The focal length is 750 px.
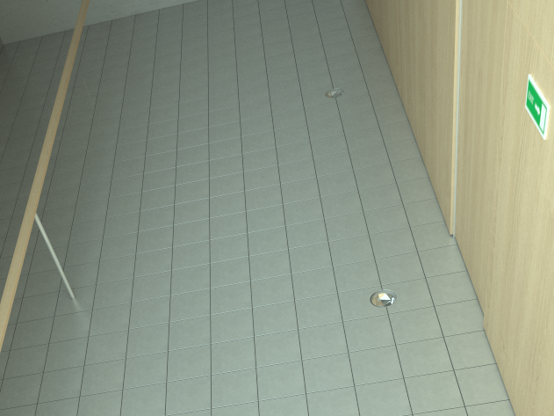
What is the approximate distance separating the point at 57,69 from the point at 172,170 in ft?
10.7

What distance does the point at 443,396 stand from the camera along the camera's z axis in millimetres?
4651

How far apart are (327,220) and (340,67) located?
2.69 meters

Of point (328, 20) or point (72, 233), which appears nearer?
point (72, 233)

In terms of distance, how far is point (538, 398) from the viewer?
12.8 feet

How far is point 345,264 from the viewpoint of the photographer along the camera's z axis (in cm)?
594

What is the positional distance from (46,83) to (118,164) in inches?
98.7

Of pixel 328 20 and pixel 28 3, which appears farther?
pixel 28 3

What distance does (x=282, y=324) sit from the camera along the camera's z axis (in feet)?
17.9

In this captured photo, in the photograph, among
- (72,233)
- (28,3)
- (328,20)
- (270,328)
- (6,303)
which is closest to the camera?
(6,303)

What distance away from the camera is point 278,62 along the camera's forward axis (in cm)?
907

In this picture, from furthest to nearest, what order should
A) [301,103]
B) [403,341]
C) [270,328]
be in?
[301,103] > [270,328] > [403,341]

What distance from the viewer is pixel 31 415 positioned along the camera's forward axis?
16.7ft

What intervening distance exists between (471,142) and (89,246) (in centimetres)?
336

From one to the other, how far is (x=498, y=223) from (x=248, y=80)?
4829 mm

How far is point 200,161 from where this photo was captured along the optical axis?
7.62m

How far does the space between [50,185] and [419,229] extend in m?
3.76

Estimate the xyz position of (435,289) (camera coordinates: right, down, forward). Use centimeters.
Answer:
(114, 57, 552)

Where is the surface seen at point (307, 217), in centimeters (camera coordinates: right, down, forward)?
(26, 9, 654)

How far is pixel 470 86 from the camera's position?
199 inches

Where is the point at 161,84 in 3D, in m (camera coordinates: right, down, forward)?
(-1.31, -1.30, 9.17)

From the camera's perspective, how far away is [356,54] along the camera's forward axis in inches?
350

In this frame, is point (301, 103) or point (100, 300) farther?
point (301, 103)
